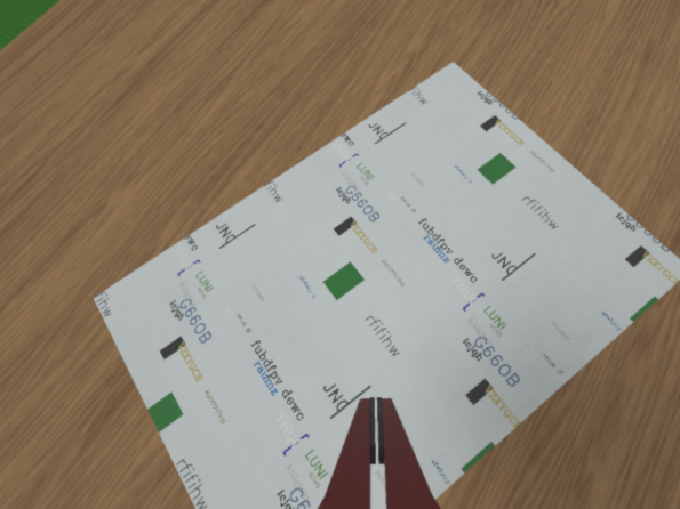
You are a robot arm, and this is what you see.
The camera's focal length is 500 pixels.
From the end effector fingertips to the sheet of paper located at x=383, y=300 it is 14.4cm.
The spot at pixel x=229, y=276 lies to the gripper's left.
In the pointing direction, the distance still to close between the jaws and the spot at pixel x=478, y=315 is 13.4cm.
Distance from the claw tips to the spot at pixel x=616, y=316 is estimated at 19.0cm.
